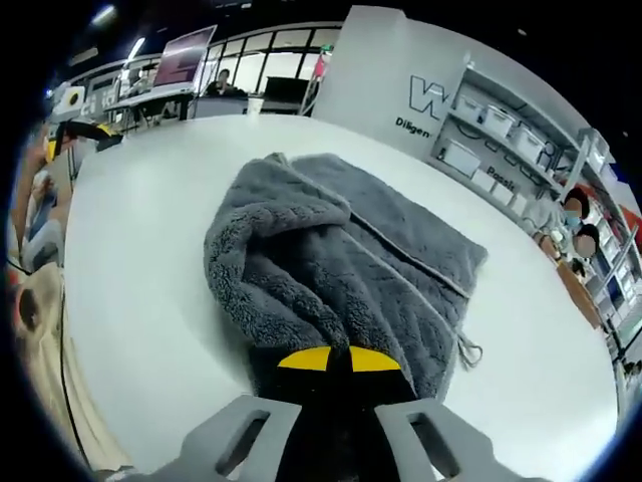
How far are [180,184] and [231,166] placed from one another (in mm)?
99

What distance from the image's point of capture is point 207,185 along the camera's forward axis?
24.0 cm

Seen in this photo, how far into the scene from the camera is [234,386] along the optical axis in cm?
9.1

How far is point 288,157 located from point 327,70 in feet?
8.765

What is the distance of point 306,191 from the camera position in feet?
0.642

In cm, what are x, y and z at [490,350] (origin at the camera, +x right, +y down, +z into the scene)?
(16.2, 10.3, 15.4)

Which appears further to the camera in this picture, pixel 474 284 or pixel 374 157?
pixel 374 157

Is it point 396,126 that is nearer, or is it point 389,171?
point 389,171

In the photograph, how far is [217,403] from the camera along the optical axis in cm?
7.8

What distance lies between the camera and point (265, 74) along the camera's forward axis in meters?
2.982

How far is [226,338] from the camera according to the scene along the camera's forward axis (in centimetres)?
11.2

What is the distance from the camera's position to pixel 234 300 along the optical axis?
4.23 inches

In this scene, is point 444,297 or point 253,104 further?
point 253,104

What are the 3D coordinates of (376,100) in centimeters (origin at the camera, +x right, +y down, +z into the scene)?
(55.9, -184.5, 212.5)

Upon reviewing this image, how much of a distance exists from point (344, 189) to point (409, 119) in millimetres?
2553

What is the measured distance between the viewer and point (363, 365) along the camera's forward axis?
8.6 centimetres

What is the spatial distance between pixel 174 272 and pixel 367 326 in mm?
148

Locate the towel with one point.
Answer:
[331, 266]
